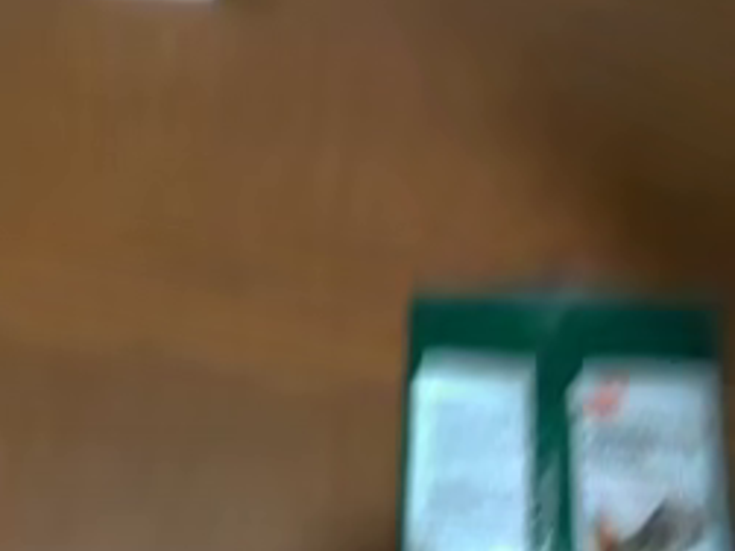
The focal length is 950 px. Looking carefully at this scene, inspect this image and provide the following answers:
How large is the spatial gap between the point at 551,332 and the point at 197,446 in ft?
0.553

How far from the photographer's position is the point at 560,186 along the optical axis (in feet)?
1.544

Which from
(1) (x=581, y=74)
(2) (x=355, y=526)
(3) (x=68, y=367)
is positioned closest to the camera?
(2) (x=355, y=526)

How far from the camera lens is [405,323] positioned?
45.2 cm

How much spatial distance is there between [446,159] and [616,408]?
0.147 meters

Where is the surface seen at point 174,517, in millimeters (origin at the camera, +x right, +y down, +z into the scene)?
(-84, 104, 428)

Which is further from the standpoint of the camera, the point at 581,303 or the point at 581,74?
the point at 581,74

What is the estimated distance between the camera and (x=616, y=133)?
47.8 centimetres

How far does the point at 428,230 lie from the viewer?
46.6 cm

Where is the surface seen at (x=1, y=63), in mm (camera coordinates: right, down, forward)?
(-196, -115, 505)

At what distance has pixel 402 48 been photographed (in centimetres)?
49.9

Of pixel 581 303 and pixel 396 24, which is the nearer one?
pixel 581 303

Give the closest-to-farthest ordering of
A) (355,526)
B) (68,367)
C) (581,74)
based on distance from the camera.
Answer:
(355,526), (68,367), (581,74)

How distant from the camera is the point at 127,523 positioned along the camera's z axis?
0.429m

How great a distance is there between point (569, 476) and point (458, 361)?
6.9 cm

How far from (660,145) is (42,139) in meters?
0.317

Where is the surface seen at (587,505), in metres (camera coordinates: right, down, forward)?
(0.092, 0.095, 0.406)

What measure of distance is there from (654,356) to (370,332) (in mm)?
130

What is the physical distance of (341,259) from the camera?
18.24 inches

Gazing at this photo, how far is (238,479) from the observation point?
0.433 m

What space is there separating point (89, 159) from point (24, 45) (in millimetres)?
82

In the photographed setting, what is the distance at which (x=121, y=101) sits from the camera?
0.495 meters

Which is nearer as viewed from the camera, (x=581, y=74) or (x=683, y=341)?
(x=683, y=341)
